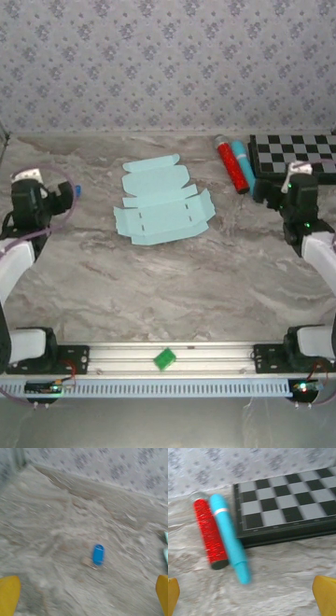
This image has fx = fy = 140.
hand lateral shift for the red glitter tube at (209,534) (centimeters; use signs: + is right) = -7
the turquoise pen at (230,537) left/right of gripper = left
